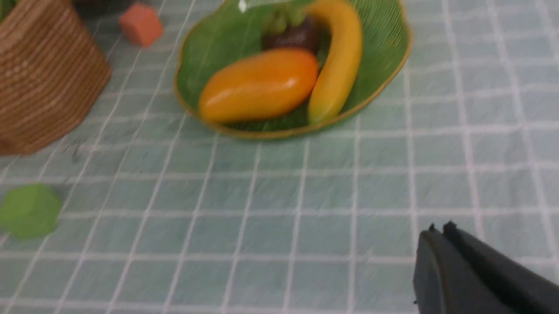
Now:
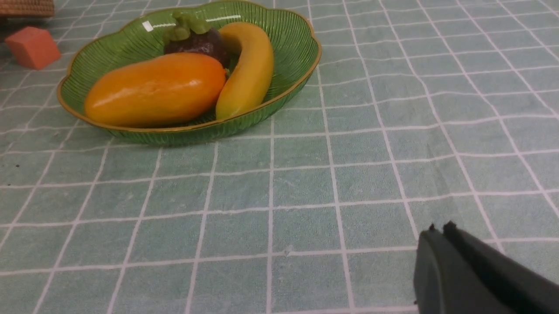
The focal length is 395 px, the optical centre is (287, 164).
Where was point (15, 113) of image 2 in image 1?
[134, 99]
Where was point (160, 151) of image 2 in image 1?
[259, 146]
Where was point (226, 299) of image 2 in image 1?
[318, 292]
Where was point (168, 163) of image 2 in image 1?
[266, 159]
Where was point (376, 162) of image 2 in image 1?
[454, 167]
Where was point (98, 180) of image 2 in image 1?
[210, 174]
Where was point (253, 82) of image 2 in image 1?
[339, 80]
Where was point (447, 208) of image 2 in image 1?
[517, 223]
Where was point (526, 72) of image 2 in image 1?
out of view
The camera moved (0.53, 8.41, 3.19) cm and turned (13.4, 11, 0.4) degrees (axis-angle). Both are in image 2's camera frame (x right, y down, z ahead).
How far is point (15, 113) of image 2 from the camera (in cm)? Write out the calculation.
In image 1: (134, 99)
Lens distortion: small
Corrected for the turn = (134, 99) rotated by (-13.4, -11, -0.4) degrees = (41, 192)
Shift in y = 192 − 113 = 79 px
Pixels from centre = 192 − 164 = 28 px
Depth = (focal length × move down − pixels from centre × move ahead) / shift = (395 × 8.41 − 28 × 3.19) / 79 = (3321.95 − 89.32) / 79 = 3232.63 / 79 = 40.9 cm
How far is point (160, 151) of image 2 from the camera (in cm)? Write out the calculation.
In image 1: (259, 146)
Lens distortion: small
Corrected for the turn = (259, 146) rotated by (-13.4, -11, -0.4) degrees = (179, 241)
Shift in y = 241 − 151 = 90 px
Pixels from centre = 241 − 164 = 77 px
Depth = (focal length × move down − pixels from centre × move ahead) / shift = (395 × 8.41 − 77 × 3.19) / 90 = (3321.95 − 245.63) / 90 = 3076.32 / 90 = 34.2 cm
